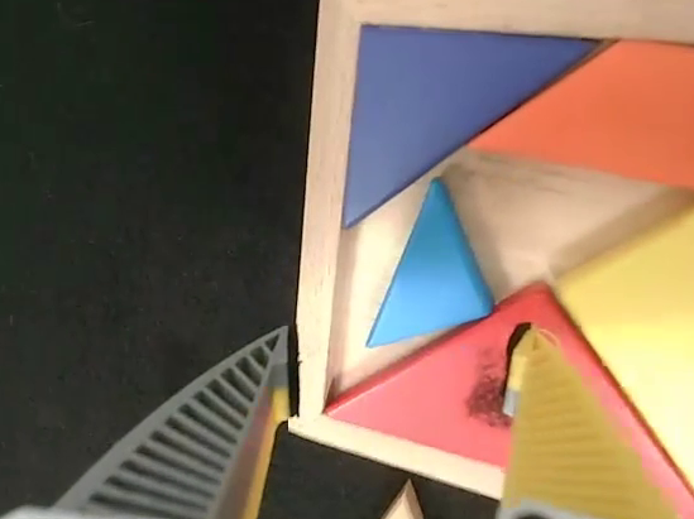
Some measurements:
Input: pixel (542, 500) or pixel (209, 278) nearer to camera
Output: pixel (542, 500)
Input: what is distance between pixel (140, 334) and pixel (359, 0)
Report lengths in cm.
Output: 12.1
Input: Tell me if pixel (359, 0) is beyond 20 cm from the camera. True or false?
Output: false
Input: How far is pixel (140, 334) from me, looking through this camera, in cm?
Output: 18.5
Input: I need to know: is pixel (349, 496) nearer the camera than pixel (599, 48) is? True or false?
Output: false
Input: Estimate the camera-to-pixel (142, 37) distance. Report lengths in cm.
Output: 15.3
